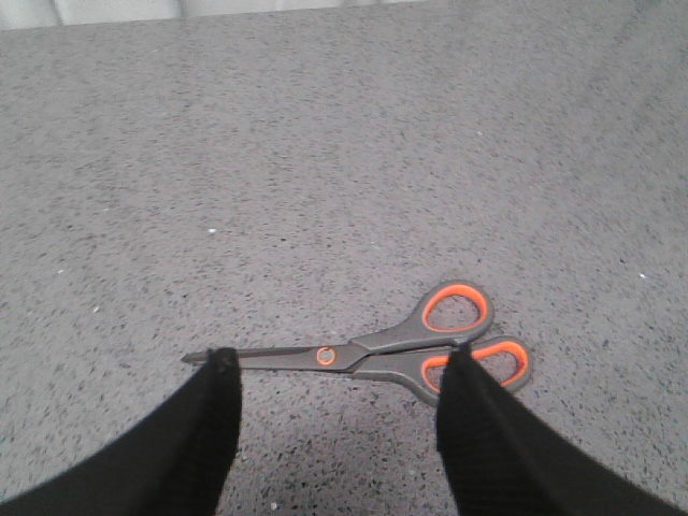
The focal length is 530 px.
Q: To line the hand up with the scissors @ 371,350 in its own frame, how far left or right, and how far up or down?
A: 1.8 cm to the right / 10.0 cm down.
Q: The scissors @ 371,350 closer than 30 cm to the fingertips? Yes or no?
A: Yes.
